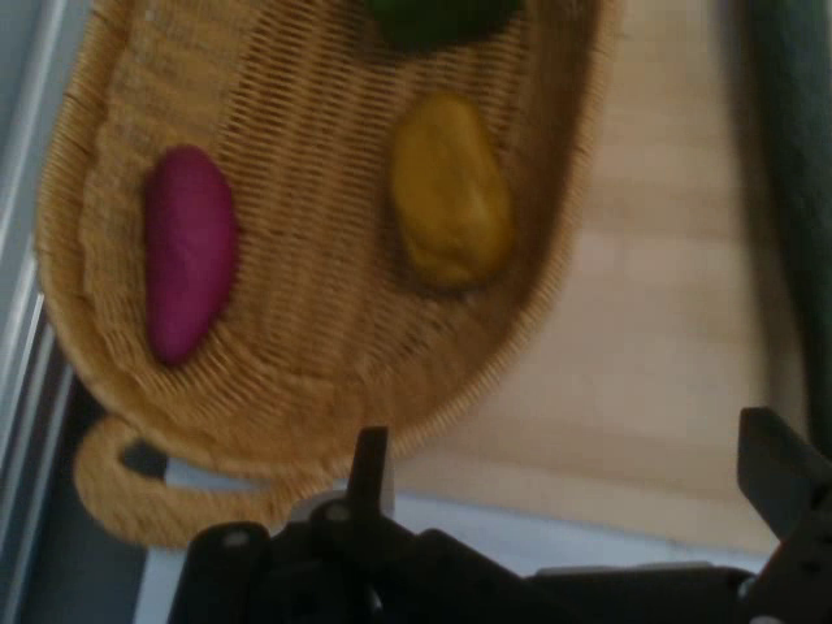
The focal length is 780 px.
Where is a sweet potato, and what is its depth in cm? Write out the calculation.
Position in the image: (187, 251)
Endpoints: (191, 147), (191, 352)
Apparent size = 352 - 147 = 205 px
Actual size ≈ 10.9 cm
Depth = focal length × actual size / apparent size = 780 × 10.9 / 205 = 41.5 cm
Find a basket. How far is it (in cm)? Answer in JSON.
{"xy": [313, 390], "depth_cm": 41.6}
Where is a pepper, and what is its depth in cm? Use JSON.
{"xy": [436, 20], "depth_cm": 41.1}
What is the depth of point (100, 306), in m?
0.404
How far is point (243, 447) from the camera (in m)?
0.390
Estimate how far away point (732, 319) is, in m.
0.384
